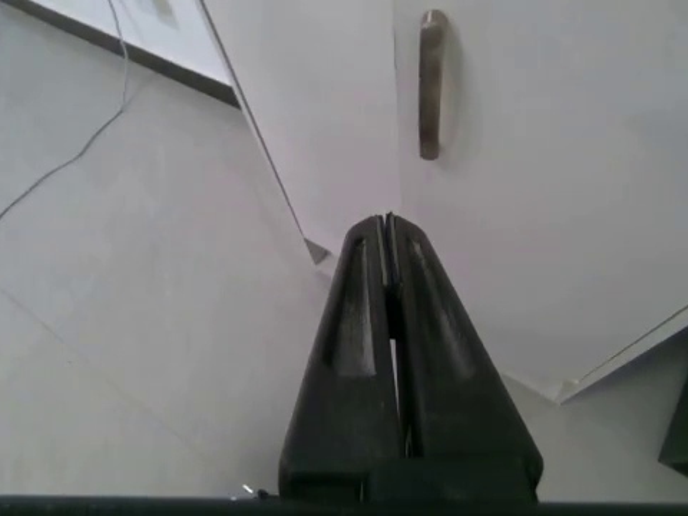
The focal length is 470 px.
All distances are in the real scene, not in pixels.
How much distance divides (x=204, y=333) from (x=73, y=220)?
0.51 meters

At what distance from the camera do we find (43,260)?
1186 mm

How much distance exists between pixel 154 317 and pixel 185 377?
0.16 metres

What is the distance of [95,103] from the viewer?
1359 millimetres

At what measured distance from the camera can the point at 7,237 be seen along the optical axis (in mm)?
1242

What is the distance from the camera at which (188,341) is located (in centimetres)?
101.0

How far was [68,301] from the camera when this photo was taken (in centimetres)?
112.3

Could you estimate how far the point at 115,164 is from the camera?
124.9 centimetres

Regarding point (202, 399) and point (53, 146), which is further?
point (53, 146)

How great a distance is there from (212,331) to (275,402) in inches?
8.14

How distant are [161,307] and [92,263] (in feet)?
0.79

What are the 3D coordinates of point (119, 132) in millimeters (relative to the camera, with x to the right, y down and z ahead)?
(-614, -344, 1291)

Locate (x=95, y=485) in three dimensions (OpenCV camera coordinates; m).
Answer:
(-0.489, 0.447, 0.929)

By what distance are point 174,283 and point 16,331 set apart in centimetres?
41.8

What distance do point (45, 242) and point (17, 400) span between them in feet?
1.28

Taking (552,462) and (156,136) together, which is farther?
(156,136)

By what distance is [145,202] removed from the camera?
46.18 inches

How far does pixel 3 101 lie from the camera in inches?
57.33

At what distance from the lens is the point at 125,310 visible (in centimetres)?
107.5

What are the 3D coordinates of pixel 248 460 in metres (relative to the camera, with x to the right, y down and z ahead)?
(-0.183, 0.389, 0.903)

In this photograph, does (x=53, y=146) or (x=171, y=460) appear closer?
(x=171, y=460)
